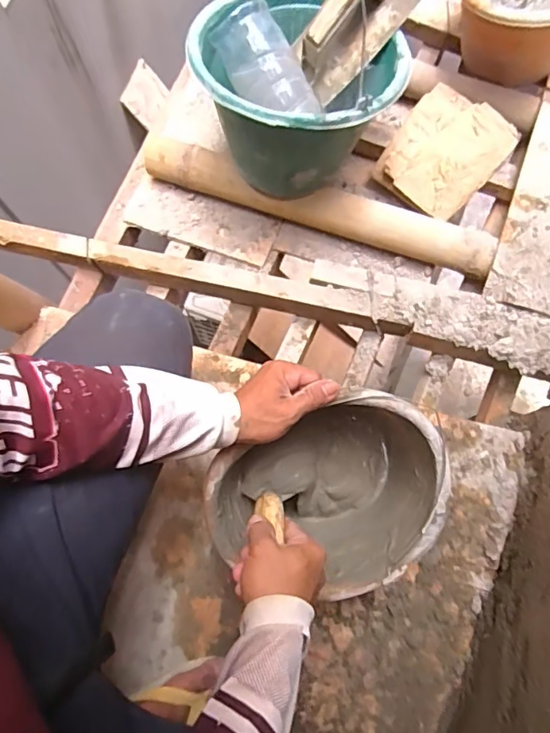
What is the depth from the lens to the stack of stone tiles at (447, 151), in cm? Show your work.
Edges: (485, 103), (409, 204)
True span parallel to the image plane ≈ 19.5 cm
Span in the image = √((485 − 409)² + (204 − 103)²) = 126 px
Focal length ≈ 530 px
Distance from the camera = focal length × true span ÷ span in the image = 530 × 19.5 ÷ 126 = 82.0 cm
